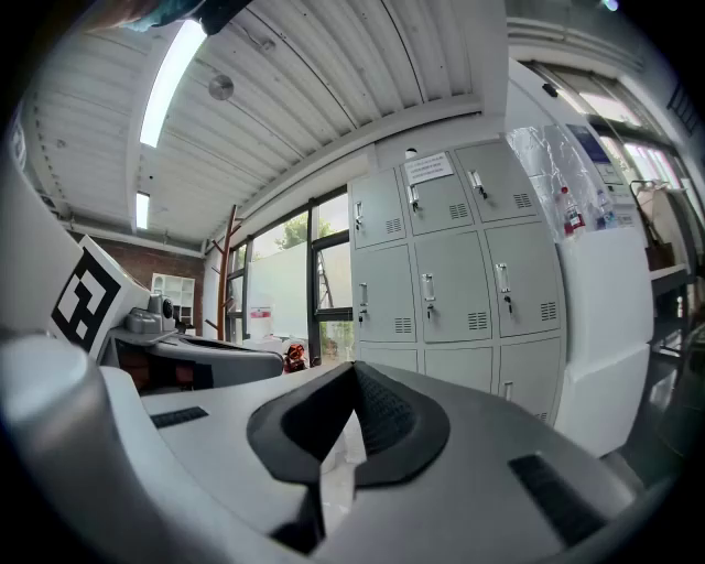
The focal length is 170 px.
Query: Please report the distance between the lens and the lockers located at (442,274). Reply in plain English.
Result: Relative to the camera, the lockers located at (442,274) sits at a depth of 61.4 centimeters.
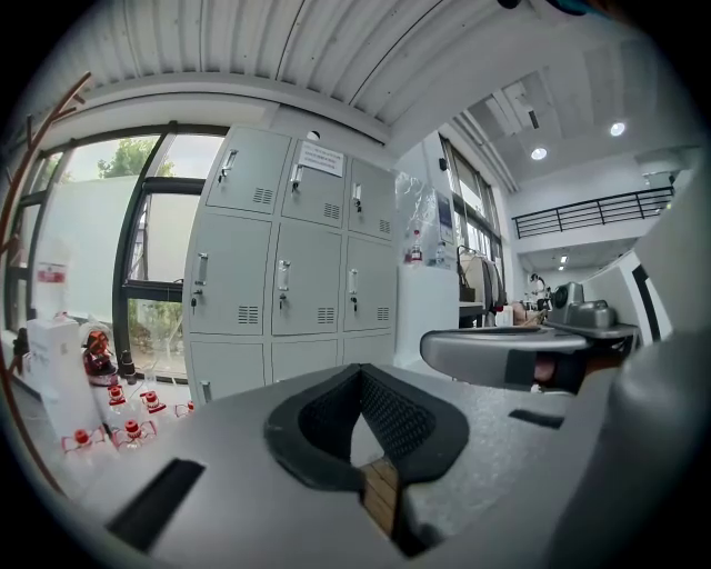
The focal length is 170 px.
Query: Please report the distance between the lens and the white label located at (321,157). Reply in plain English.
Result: Relative to the camera, the white label located at (321,157) sits at a depth of 67.7 centimeters.
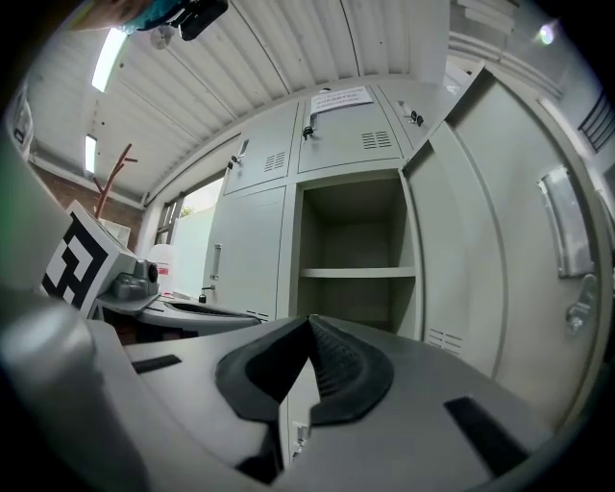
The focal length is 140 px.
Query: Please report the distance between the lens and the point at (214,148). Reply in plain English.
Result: Relative to the camera, the point at (214,148) sits at a depth of 152.4 centimeters.
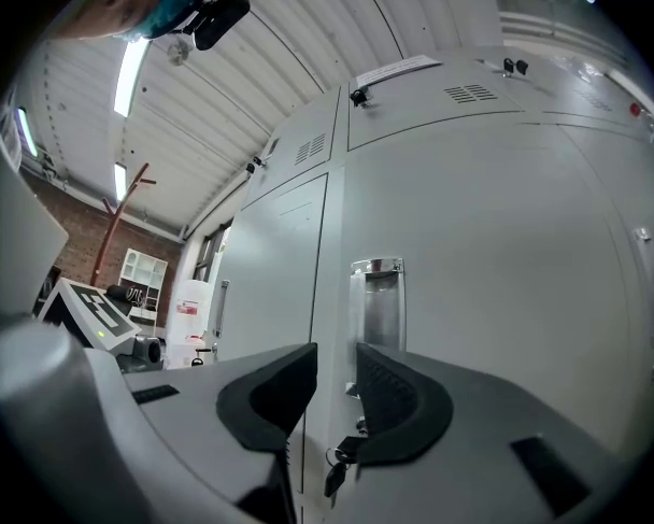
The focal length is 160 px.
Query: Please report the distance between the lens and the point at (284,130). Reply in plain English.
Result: Relative to the camera, the point at (284,130) sits at a depth of 42.6 centimeters.
